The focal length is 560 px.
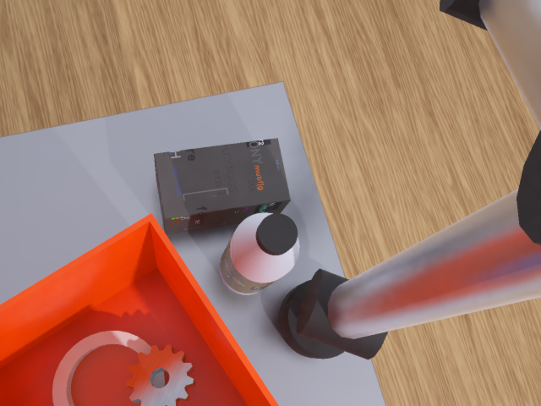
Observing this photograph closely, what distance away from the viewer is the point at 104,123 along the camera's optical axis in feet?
1.982

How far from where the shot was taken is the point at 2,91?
51.67 inches

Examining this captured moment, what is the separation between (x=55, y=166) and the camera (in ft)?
1.914

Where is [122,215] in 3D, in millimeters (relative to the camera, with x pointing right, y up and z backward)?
(-155, -13, -583)

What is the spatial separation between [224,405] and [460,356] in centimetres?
95.2

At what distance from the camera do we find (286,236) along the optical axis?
0.416 metres

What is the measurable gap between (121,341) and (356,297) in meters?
0.249

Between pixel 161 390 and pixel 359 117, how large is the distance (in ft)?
3.565

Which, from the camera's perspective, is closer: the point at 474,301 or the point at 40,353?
the point at 474,301

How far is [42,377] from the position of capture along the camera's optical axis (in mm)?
529

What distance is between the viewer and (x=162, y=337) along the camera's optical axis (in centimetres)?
55.6

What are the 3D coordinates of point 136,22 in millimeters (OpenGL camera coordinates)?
(-340, 458, -1416)

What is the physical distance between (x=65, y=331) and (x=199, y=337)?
0.130m

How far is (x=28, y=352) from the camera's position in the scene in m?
0.532

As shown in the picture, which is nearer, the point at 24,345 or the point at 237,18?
the point at 24,345

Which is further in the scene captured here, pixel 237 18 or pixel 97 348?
pixel 237 18

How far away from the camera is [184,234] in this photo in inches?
23.18

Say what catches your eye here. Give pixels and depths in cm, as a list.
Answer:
- box (220, 184): 53.0 cm
- bottle (259, 253): 43.5 cm
- gear (152, 369): 50.6 cm
